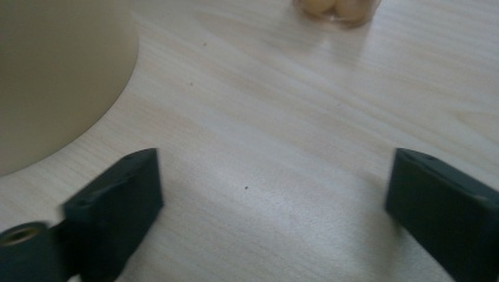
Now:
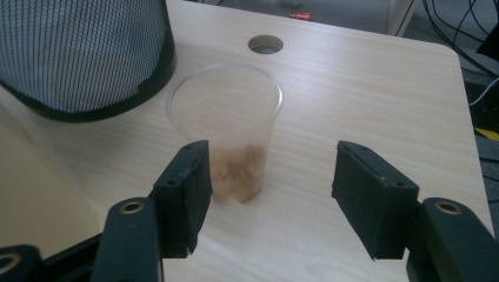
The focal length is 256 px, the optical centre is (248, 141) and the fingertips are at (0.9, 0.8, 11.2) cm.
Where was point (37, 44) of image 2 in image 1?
out of view
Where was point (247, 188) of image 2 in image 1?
[360, 7]
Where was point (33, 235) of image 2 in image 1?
out of view
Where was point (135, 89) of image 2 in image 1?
out of view
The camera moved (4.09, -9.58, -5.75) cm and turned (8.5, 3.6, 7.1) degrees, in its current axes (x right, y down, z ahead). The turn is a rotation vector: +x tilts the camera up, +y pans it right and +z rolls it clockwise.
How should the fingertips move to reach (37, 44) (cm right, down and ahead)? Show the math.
Same point in image 1: out of view, so can't triangulate
Estimated depth ~ 19.8 cm
Right of the camera ~ -16.5 cm
Down from the camera ~ -7.6 cm
From the fingertips = (right, down, depth) - fingertips = (-16.5, -7.6, 19.8) - (0.9, 0.8, 11.2) = (-17.4, -8.4, 8.6) cm
Is that point where the fingertips would close? no
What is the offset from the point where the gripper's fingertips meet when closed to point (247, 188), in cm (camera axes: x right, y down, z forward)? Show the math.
Same point in image 1: (360, 7)
Lens distortion: small
With the camera's turn undone = (360, 7) rotated by (-8.5, -3.6, -7.1) degrees = (321, 44)
Disparity in y = 44 - 188 = -144 px
Pixels from centre = 44 - 141 = -97 px
Depth = (focal length * move down - pixels from centre * move ahead) / disparity = (256 * (-9.58) - (-97) * (-5.75)) / (-144) = (-2452.48 - 557.75) / (-144) = -3010.23 / (-144) = 20.9 cm
Right of the camera = (x - centre x) * depth / focal length = (247 - 248) * 20.9 / 256 = -0.1 cm
Down from the camera = (y - centre y) * depth / focal length = (188 - 141) * 20.9 / 256 = 3.8 cm
From the fingertips = (right, down, depth) - fingertips = (-0.1, 3.8, 20.9) - (0.9, 0.8, 11.2) = (-1.0, 3.0, 9.7) cm
Is that point where the fingertips would close? no
